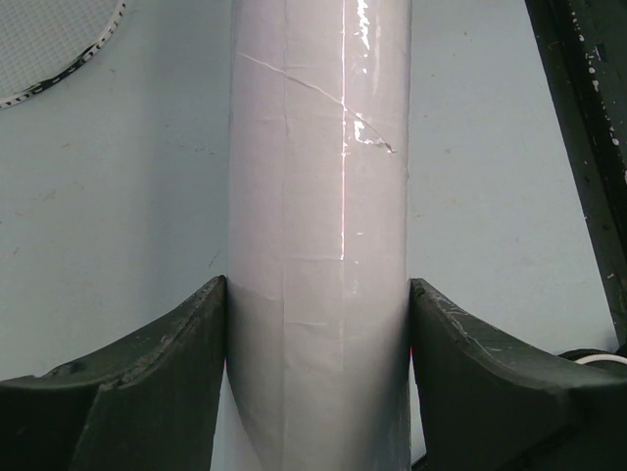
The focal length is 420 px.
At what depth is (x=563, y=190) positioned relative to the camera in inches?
11.95

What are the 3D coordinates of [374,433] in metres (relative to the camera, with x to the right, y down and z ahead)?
(0.017, 0.054, 0.114)

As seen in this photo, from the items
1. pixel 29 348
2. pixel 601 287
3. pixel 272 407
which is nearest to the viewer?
pixel 272 407

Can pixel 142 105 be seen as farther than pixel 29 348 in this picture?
Yes

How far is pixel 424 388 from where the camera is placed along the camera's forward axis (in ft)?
0.394

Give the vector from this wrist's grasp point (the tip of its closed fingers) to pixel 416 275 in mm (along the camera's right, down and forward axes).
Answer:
(72, 10, 153)

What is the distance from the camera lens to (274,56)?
5.19 inches

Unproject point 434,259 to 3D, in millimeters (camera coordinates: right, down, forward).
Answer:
(88, 17, 303)

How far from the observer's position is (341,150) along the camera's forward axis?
123mm

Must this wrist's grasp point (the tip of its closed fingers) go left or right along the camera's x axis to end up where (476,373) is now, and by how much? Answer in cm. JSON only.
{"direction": "right", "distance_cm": 2.9}

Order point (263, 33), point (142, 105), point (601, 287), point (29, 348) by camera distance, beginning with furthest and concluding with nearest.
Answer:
point (142, 105) > point (29, 348) > point (601, 287) > point (263, 33)

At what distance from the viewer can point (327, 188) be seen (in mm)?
121

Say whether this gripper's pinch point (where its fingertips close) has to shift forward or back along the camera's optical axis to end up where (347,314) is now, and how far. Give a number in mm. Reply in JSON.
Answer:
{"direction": "back", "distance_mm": 34}

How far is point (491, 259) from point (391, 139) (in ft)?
0.651

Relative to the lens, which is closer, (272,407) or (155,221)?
(272,407)

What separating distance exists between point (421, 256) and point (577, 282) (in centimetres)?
10.6

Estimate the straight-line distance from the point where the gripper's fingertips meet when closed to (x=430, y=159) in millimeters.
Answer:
217

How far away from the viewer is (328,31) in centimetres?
13.0

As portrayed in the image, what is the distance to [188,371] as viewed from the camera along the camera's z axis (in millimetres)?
99

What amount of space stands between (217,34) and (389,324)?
38.6 centimetres

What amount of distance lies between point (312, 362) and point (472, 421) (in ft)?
0.146

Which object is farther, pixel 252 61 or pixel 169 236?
pixel 169 236

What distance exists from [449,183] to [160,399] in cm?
28.3

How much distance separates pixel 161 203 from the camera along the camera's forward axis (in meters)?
0.360

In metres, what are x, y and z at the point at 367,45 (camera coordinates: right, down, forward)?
(0.017, -0.060, 0.133)

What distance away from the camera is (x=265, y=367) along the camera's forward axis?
0.385 ft
